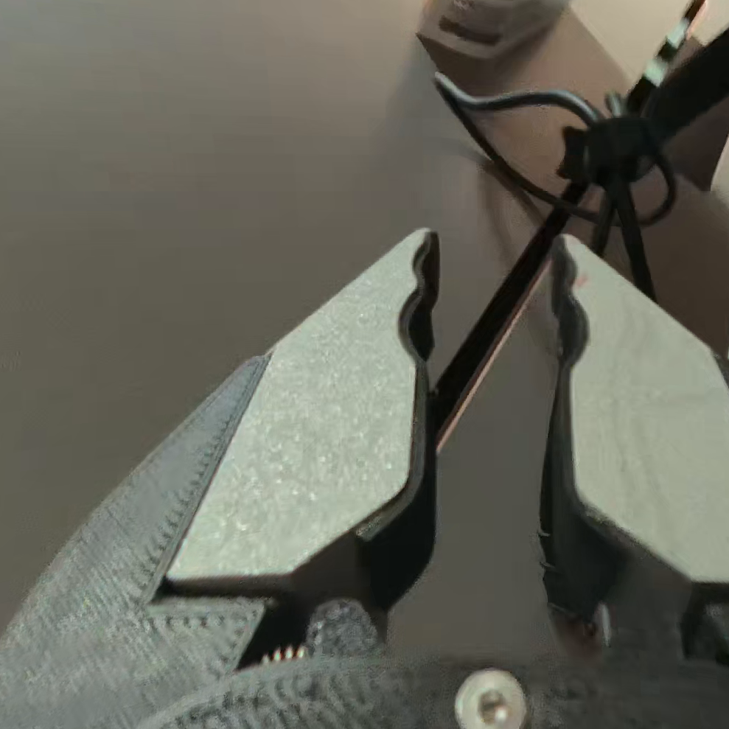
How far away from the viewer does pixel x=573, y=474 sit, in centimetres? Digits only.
7.3
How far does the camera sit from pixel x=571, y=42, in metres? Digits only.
0.509
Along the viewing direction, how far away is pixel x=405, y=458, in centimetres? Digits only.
8.0
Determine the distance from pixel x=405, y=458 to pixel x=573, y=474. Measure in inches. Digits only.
0.9
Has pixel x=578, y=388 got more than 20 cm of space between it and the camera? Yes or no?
no
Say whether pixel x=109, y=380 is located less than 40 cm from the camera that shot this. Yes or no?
yes
